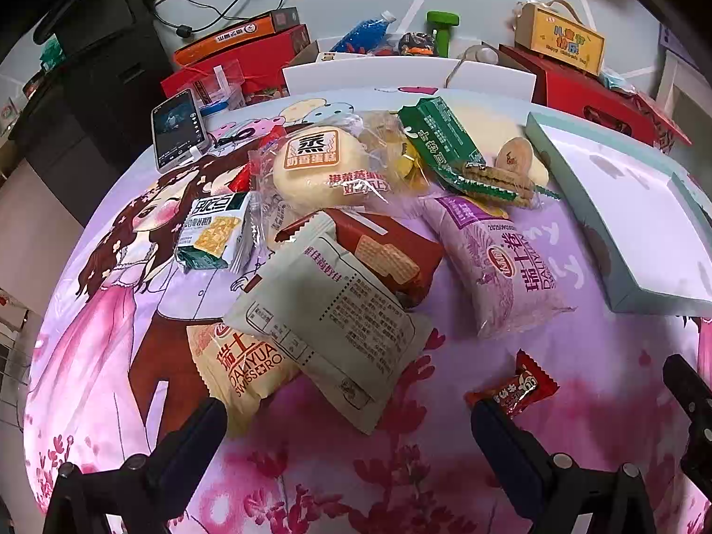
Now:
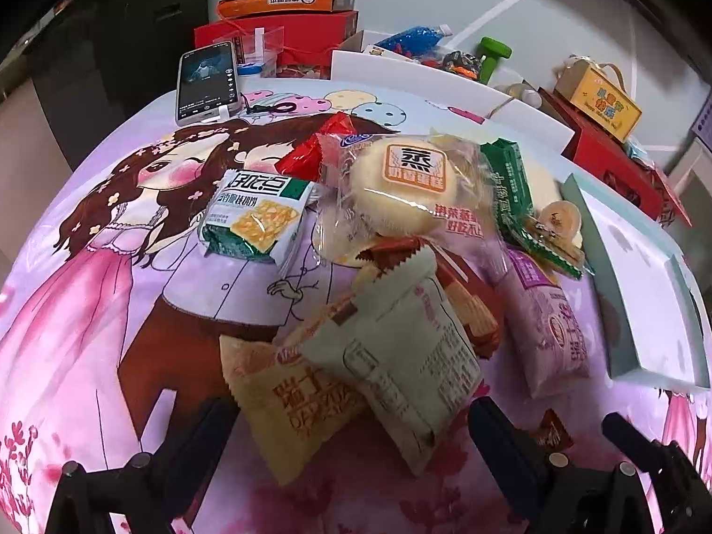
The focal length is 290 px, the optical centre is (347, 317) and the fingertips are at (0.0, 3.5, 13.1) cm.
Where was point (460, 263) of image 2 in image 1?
[382, 221]
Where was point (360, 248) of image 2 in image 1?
[277, 232]
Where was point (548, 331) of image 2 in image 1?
[487, 263]
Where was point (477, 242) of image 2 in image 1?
[391, 196]
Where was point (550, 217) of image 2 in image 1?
[506, 158]
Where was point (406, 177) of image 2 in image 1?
[302, 162]
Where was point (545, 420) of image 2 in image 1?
[517, 365]
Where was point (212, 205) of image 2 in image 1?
[182, 231]
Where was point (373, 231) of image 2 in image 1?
[300, 216]
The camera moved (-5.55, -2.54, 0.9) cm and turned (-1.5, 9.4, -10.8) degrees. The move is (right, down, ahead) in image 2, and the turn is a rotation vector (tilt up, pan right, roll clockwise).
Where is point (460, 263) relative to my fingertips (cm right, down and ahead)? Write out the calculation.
Match in image 1: (382, 221)
Lens distortion: small
With the camera's turn undone = (382, 221) rotated by (1.5, -9.4, 10.8) degrees = (353, 217)
Disparity in x = 353 - 460 = -107 px
Pixels from centre = 353 - 347 = 6 px
Depth = (focal length * move right - pixels from centre * move ahead) / disparity = (290 * (-5.55) - 6 * 0.9) / (-107) = (-1609.5 - 5.4) / (-107) = -1614.9 / (-107) = 15.1 cm
Right of the camera: about 6.3 cm
Down from the camera: about -3.0 cm
From the fingertips = (right, down, depth) - fingertips = (6.3, -3.0, 15.1) - (0.0, 3.5, 13.1) = (6.3, -6.5, 2.0) cm
Between the fingers? no
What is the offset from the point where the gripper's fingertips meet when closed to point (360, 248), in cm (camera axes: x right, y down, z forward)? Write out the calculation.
Match in image 1: (277, 232)
Lens distortion: small
With the camera's turn undone = (277, 232) rotated by (1.5, -9.4, 10.8) degrees = (243, 202)
Disparity in x = 243 - 360 = -117 px
Pixels from centre = 243 - 347 = -104 px
Depth = (focal length * move right - pixels from centre * move ahead) / disparity = (290 * (-5.55) - (-104) * 0.9) / (-117) = (-1609.5 - (-93.6)) / (-117) = -1515.9 / (-117) = 13.0 cm
Right of the camera = (x - centre x) * depth / focal length = (360 - 347) * 13.0 / 290 = 0.6 cm
Down from the camera = (y - centre y) * depth / focal length = (248 - 317) * 13.0 / 290 = -3.1 cm
From the fingertips = (right, down, depth) - fingertips = (0.6, -3.1, 13.0) - (0.0, 3.5, 13.1) = (0.6, -6.6, -0.1) cm
Between the fingers? no
